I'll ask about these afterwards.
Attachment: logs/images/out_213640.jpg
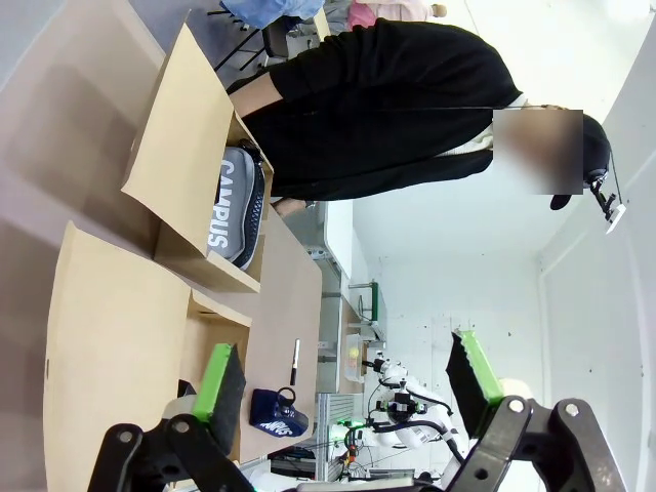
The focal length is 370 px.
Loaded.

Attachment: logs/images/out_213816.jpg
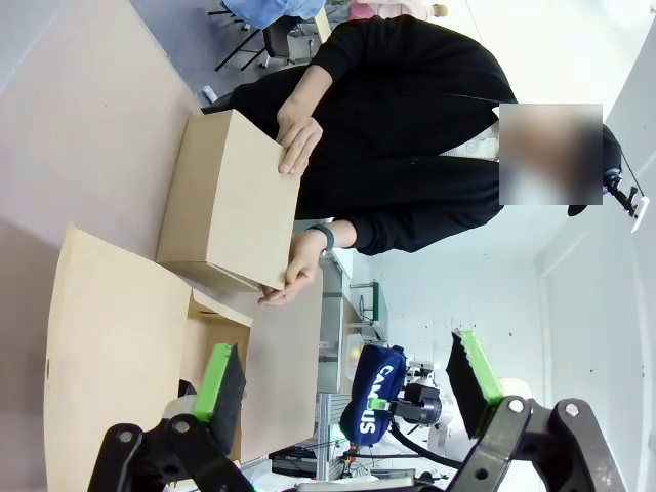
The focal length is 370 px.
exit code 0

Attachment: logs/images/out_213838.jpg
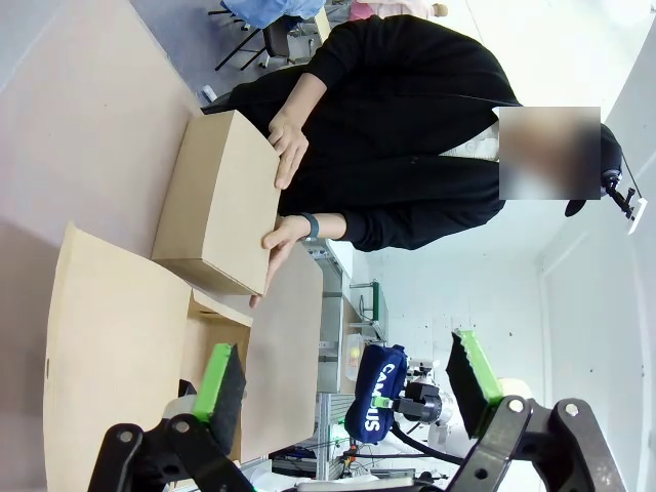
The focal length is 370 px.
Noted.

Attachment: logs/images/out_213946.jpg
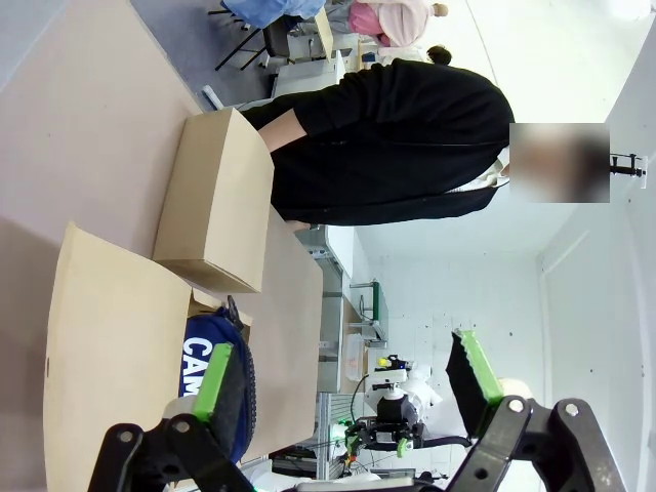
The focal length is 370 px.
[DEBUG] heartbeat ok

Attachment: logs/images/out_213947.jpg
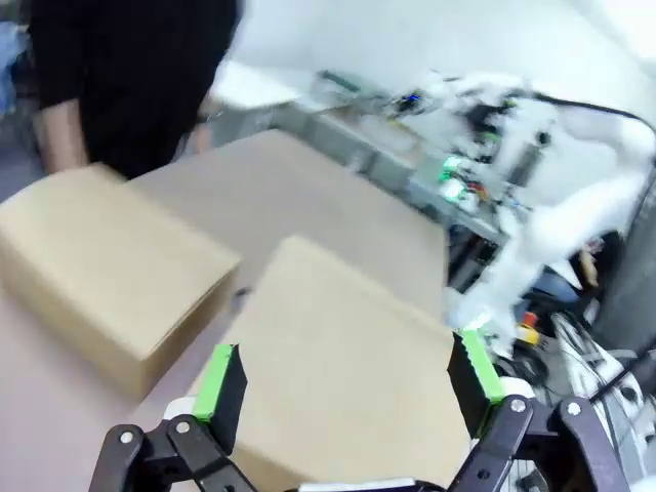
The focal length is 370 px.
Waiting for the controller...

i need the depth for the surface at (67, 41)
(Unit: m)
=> 0.38 m
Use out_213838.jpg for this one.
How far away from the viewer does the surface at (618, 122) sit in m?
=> 2.25 m
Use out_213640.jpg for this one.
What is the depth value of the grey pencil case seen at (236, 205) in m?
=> 0.57 m
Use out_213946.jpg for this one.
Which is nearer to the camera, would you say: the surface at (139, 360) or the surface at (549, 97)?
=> the surface at (139, 360)
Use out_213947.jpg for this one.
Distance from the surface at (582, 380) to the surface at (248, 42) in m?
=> 3.05 m
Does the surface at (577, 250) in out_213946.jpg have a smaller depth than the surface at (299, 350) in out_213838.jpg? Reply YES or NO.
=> NO
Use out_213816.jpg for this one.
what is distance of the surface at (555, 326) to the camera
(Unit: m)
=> 3.30 m
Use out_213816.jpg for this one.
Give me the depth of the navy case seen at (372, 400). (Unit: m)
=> 0.69 m
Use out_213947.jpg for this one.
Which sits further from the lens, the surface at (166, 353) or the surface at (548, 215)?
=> the surface at (548, 215)
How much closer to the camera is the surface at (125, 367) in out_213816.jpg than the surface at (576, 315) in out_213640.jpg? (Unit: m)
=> 2.63 m
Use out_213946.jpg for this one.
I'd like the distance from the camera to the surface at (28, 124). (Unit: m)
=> 0.26 m
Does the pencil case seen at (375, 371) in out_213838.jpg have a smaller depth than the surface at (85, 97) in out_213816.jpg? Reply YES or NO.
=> NO
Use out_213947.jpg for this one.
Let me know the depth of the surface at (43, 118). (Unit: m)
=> 0.44 m
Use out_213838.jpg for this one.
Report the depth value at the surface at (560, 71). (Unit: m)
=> 2.19 m
